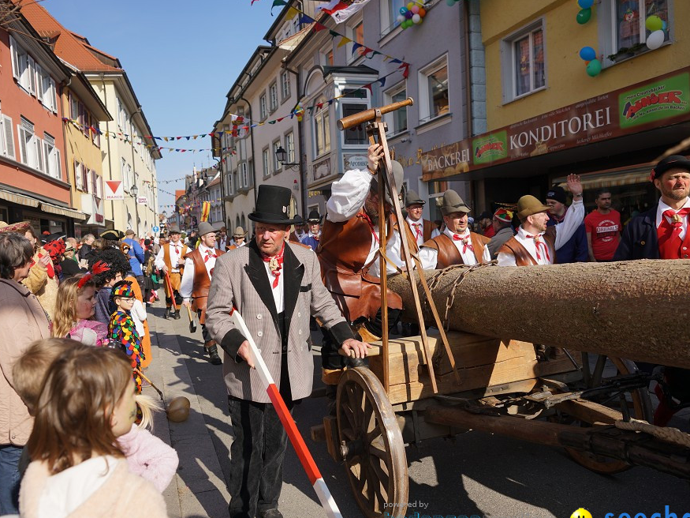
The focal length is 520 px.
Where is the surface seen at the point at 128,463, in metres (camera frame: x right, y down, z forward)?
(-0.71, 0.67, 1.68)

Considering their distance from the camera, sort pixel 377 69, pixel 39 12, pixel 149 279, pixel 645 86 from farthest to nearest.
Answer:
pixel 39 12, pixel 377 69, pixel 149 279, pixel 645 86

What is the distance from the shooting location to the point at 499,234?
5.79m

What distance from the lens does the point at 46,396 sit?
56.5 inches

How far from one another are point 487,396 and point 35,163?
17954 mm

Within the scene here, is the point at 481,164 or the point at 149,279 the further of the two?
the point at 149,279

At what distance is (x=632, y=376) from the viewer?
2764mm

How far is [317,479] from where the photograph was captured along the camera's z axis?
6.23 ft

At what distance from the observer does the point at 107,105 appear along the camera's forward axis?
28785 millimetres

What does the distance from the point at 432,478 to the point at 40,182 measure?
17.9m

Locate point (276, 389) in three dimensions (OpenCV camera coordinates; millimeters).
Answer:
(-307, 581, 2288)

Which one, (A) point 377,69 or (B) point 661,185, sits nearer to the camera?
(B) point 661,185

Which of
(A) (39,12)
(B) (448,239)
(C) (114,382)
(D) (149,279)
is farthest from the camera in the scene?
(A) (39,12)

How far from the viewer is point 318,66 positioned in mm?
18648

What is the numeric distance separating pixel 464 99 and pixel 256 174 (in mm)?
20521

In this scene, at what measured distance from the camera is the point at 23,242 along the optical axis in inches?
104

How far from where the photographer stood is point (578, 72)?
9.69 m

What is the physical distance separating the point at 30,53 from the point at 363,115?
18251mm

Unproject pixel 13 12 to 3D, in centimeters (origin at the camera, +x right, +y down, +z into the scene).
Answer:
(-207, -154, 313)

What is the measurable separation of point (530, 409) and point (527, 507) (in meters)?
0.56

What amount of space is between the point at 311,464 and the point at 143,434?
2.09 ft

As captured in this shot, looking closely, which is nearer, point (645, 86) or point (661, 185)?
point (661, 185)

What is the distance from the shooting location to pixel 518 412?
3.05m
